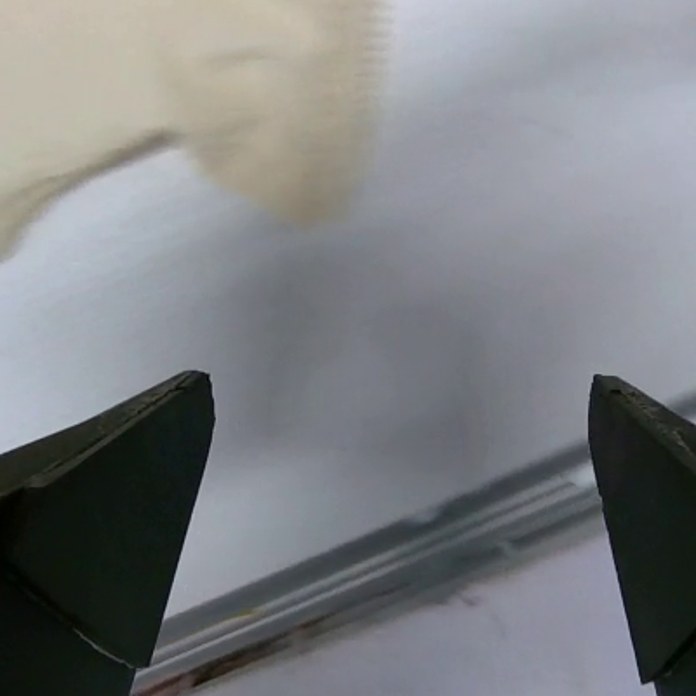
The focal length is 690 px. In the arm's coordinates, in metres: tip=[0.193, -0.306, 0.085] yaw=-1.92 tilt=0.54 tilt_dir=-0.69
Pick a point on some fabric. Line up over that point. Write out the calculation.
Fabric: at (70, 28)
Spot straight below the gripper: (362, 282)
Offset right in the picture ≈ -0.072 m
Offset up in the picture ≈ 0.075 m
Picture right, in the arm's axes = (cos(yaw), sin(yaw)) = (cos(-1.92), sin(-1.92)) = (-0.342, -0.940)
Picture up, in the arm's axes = (-sin(yaw), cos(yaw)) = (0.940, -0.342)
Move = offset right * picture right + offset up * picture up = -0.072 * (-0.342, -0.940) + 0.075 * (0.940, -0.342) = (0.095, 0.042) m
Target = tip + move = (0.193, -0.306) + (0.095, 0.042) = (0.288, -0.264) m
Length of the move = sqrt(0.095^2 + 0.042^2) = 0.104 m
Lined up to begin with (within 0.02 m)? 0.104 >= 0.02, so no
